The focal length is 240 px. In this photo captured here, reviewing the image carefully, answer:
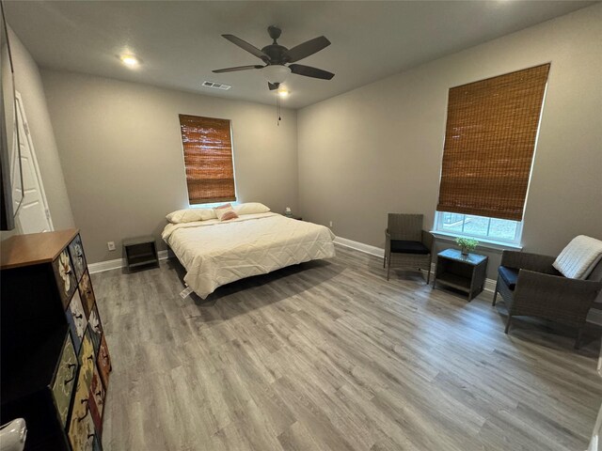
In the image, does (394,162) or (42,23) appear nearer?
(42,23)

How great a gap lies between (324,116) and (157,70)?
281cm

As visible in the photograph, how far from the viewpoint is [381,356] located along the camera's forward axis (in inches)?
77.1

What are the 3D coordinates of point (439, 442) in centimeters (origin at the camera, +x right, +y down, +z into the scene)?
(78, 122, 135)

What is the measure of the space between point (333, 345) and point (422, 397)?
2.40 feet

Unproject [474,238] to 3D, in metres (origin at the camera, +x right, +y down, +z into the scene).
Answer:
(2.20, 0.16, 3.04)

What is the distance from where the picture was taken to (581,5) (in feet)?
6.75

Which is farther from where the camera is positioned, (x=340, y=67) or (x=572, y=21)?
(x=340, y=67)

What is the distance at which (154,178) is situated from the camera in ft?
12.9

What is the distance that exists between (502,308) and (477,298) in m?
0.25

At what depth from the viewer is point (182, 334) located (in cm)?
225

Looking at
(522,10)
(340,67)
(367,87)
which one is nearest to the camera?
(522,10)

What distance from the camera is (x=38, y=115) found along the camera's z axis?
2629mm

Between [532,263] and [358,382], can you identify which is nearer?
[358,382]

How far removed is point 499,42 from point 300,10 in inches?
85.4

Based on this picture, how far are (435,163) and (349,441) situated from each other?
3202 mm

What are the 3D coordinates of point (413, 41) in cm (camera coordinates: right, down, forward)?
(122, -199, 259)

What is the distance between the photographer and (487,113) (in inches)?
108

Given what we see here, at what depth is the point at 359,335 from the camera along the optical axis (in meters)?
2.20

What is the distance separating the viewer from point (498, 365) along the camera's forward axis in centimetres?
186

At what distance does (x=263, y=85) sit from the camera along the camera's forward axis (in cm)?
381

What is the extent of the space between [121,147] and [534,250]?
5540mm

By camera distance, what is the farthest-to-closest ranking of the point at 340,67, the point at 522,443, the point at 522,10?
the point at 340,67
the point at 522,10
the point at 522,443
